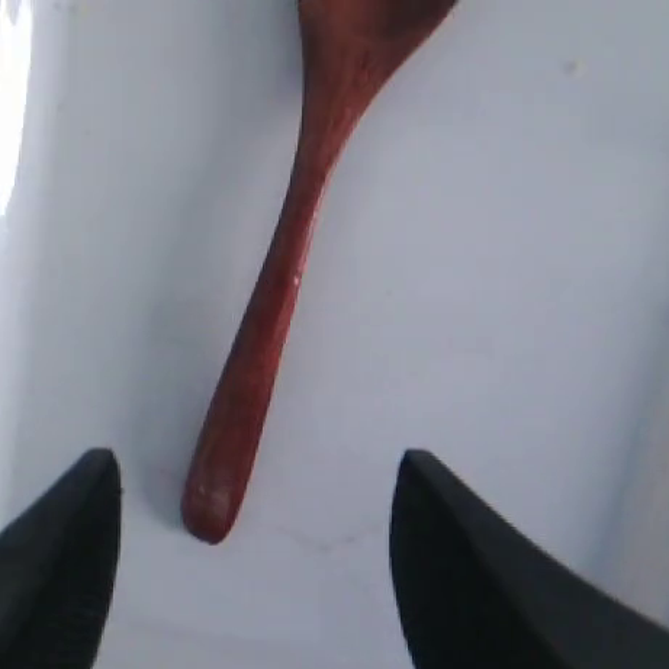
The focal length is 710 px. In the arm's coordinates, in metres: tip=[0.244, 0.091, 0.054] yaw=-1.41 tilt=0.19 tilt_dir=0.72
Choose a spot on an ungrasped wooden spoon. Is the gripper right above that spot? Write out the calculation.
Ungrasped wooden spoon: at (282, 290)
Going straight down, the gripper lands at: (285, 390)
Error right in the image ≈ -0.001 m
Error up in the image ≈ 0.027 m
Image right, in the arm's axes = (cos(yaw), sin(yaw)) = (cos(-1.41), sin(-1.41)) = (0.160, -0.987)
Image up, in the arm's axes = (-sin(yaw), cos(yaw)) = (0.987, 0.160)
Move = error right * image right + error up * image up = -0.001 * (0.160, -0.987) + 0.027 * (0.987, 0.160) = (0.026, 0.005) m
Goal = tip + move = (0.244, 0.091) + (0.026, 0.005) = (0.270, 0.096) m
Distance to move = sqrt(0.026^2 + 0.005^2) = 0.026 m
Lined up (within 0.02 m)? 0.026 >= 0.02, so no
